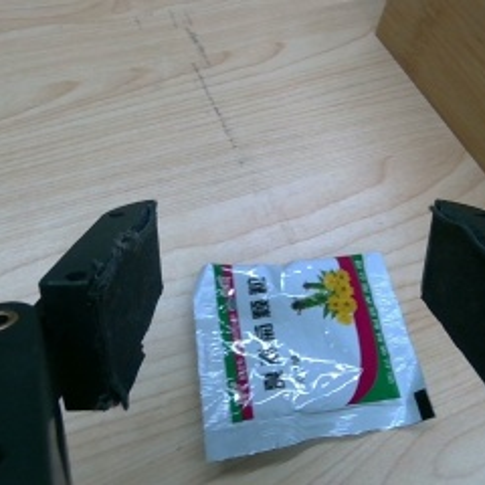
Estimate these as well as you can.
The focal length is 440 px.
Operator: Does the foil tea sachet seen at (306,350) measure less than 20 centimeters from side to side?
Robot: yes
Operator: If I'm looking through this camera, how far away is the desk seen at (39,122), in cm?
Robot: 20.8
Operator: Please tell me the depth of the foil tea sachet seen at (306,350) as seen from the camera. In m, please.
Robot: 0.159
